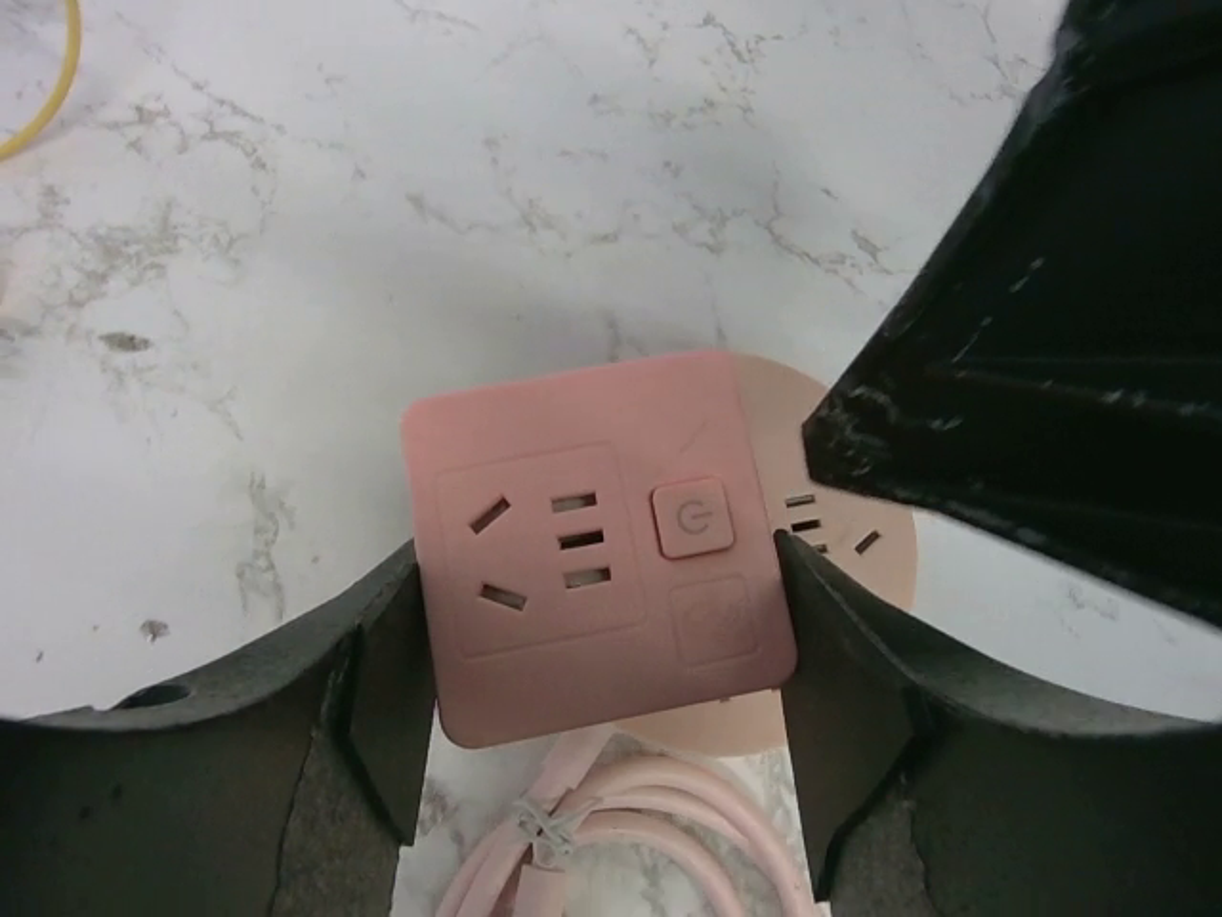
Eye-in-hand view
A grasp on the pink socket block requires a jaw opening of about 0.056 m.
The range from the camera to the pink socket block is 0.121 m.
